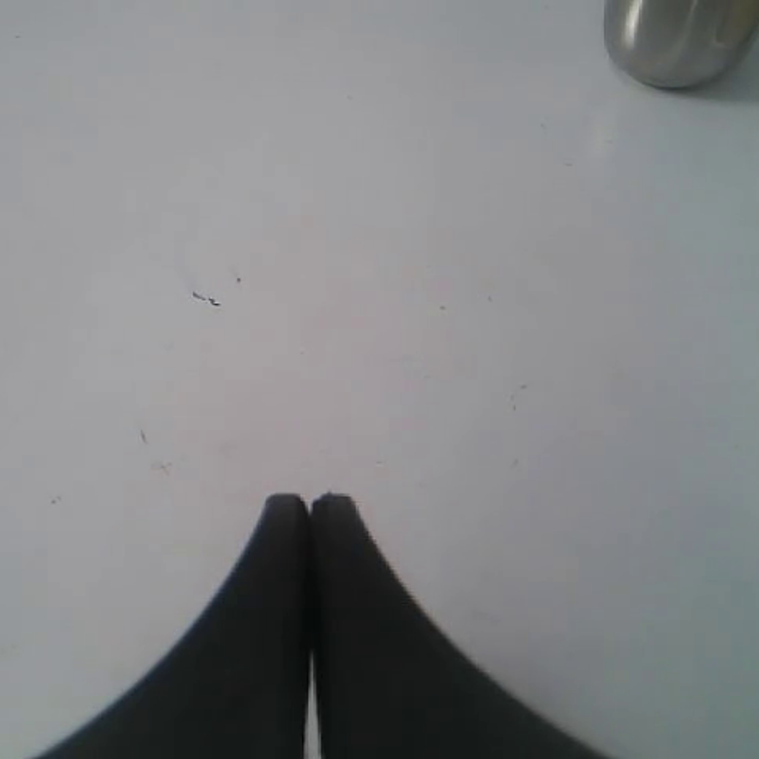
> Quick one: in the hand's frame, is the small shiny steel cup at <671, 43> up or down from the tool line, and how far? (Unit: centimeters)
7.5 cm up
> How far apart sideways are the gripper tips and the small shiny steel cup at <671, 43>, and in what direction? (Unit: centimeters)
17.1 cm right
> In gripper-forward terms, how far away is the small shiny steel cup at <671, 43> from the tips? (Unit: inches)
about 11.4 in
